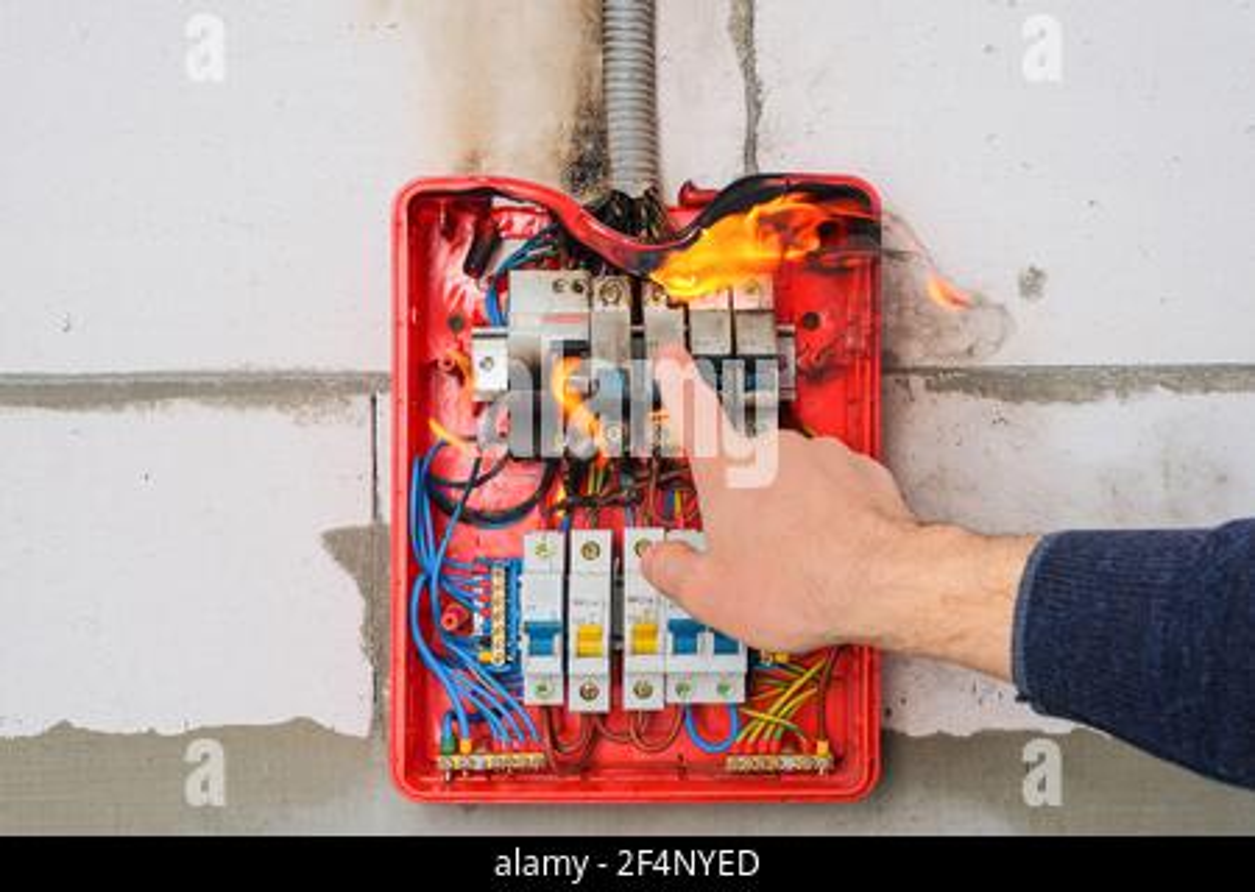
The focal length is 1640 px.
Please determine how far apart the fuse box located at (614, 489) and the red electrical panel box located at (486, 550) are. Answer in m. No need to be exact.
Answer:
0.06m.
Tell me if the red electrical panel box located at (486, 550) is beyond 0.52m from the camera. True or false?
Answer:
True.
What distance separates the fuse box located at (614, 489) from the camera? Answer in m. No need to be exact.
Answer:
0.71m.
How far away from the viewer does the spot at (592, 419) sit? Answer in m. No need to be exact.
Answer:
0.69m.
